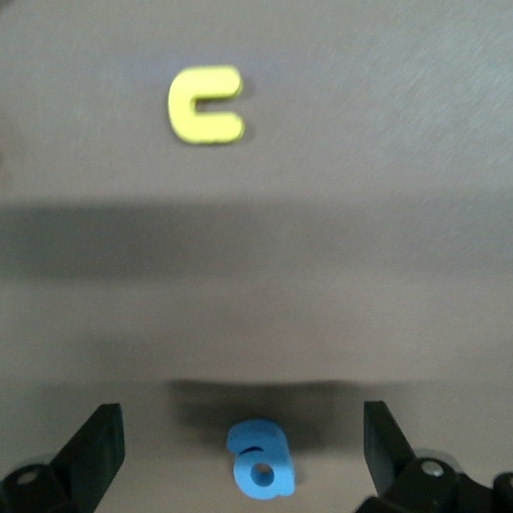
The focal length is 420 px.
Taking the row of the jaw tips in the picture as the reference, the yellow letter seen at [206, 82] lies above it.
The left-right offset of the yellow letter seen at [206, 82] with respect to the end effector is 0.4 inches left.
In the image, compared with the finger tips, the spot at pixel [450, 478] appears lower.
